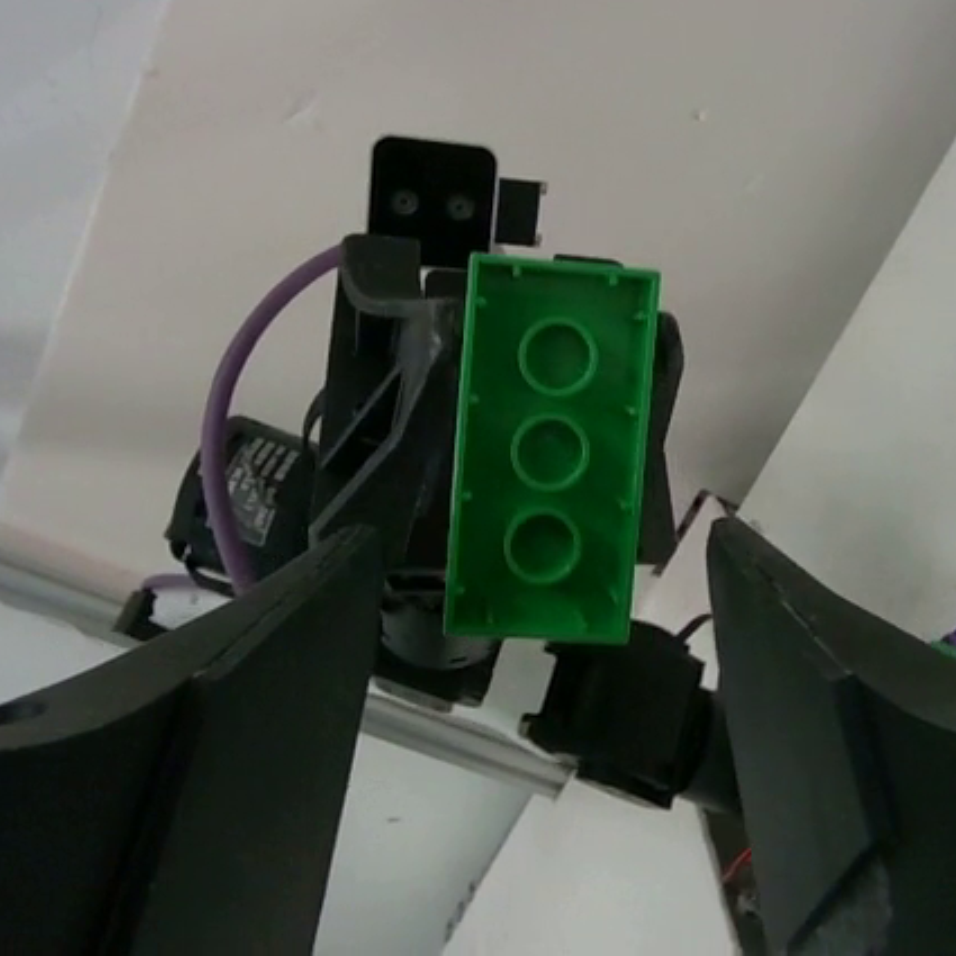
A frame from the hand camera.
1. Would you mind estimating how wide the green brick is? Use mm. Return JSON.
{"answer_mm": 31}
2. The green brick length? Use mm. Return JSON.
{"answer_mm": 62}
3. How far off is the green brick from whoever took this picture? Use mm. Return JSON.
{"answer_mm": 147}
